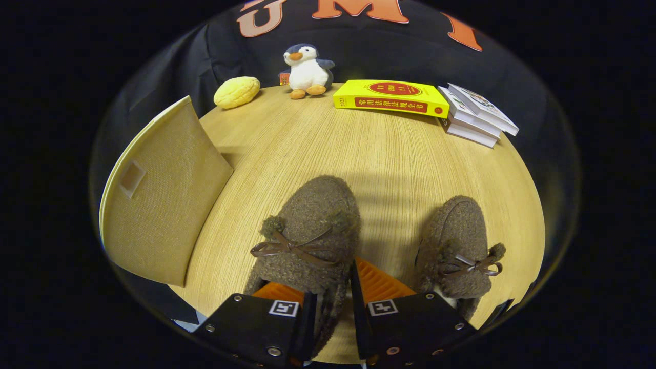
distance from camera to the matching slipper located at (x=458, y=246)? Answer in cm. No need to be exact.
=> 10 cm
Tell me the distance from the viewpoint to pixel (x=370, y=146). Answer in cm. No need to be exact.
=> 27 cm
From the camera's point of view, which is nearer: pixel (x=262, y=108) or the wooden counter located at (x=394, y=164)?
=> The wooden counter located at (x=394, y=164)
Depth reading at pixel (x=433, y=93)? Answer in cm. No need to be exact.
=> 29 cm
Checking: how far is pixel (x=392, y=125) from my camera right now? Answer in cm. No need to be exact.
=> 31 cm
